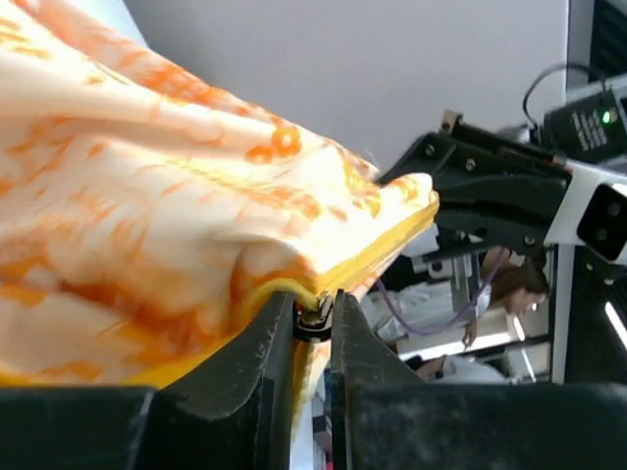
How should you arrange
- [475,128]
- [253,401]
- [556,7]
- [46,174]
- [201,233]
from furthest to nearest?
1. [556,7]
2. [475,128]
3. [46,174]
4. [201,233]
5. [253,401]

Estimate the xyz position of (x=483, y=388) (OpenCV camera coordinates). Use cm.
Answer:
(1.2, 1.1, 3.4)

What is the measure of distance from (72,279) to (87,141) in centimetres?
6.3

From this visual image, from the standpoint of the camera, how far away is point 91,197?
0.660 feet

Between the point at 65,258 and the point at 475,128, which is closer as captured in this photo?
the point at 65,258

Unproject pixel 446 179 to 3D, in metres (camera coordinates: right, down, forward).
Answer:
(0.087, -0.036, 0.323)

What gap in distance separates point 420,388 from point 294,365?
10.2 cm

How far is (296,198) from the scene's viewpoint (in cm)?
19.8

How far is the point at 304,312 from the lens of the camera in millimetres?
145

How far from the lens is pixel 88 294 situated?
190 mm

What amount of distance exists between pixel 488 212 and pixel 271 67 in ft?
1.75

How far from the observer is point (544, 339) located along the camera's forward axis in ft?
12.30

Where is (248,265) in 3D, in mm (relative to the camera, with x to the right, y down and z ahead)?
(-22, 10, 171)

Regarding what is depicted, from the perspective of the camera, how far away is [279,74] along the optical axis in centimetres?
77.5

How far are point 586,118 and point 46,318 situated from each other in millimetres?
364

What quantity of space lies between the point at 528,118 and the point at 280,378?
2.802ft

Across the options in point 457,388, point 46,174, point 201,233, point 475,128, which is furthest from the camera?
point 475,128

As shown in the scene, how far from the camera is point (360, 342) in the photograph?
101mm

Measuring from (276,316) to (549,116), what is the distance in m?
0.34

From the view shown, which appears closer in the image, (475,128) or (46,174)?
(46,174)

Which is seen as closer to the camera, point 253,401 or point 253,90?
point 253,401

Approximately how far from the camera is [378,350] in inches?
3.82

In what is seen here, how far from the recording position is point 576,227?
328 mm
